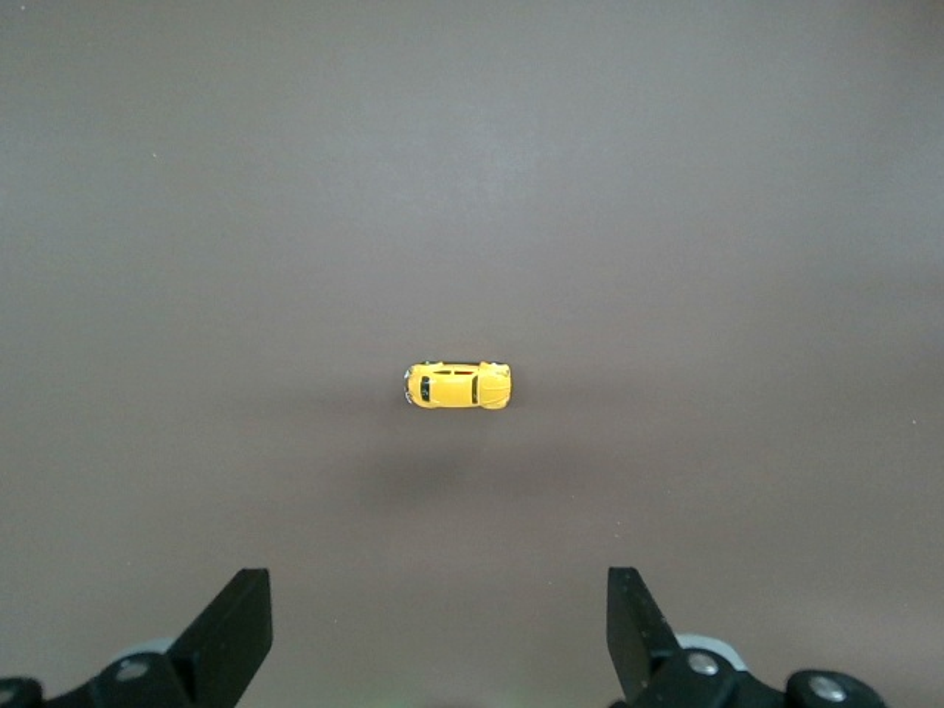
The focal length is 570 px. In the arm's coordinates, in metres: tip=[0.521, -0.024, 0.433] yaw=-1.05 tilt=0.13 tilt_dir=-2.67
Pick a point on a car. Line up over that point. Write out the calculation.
Car: pixel (459, 385)
Spot straight below the gripper: (468, 330)
Error right in the picture: about -0.011 m
Error up in the picture: about -0.050 m
Picture right, in the arm's axes = (cos(yaw), sin(yaw)) = (cos(-1.05), sin(-1.05)) = (0.498, -0.867)
Picture up, in the arm's axes = (-sin(yaw), cos(yaw)) = (0.867, 0.498)
Move = error right * picture right + error up * picture up = -0.011 * (0.498, -0.867) + (-0.050) * (0.867, 0.498) = (-0.049, -0.015) m
Target = tip + move = (0.521, -0.024) + (-0.049, -0.015) = (0.472, -0.039) m
Length of the move = sqrt((-0.049)^2 + (-0.015)^2) = 0.051 m
Lined up before moving (within 0.02 m)? 0.051 >= 0.02, so no
